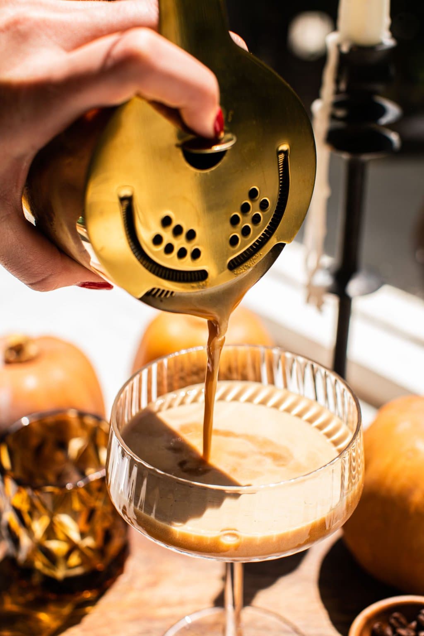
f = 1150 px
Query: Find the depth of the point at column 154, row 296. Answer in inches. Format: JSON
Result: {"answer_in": 17.3}
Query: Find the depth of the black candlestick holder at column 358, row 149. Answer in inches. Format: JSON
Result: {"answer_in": 24.5}
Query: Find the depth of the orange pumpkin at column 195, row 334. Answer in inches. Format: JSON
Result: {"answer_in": 28.5}
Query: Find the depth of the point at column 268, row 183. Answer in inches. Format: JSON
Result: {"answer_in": 17.4}
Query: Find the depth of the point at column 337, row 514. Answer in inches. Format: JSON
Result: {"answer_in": 19.8}
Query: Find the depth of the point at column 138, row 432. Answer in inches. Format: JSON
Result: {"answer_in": 21.5}
